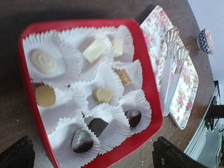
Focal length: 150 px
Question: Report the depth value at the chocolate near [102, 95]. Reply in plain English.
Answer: That's 8.4 in.

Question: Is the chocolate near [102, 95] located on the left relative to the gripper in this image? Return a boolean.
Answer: false

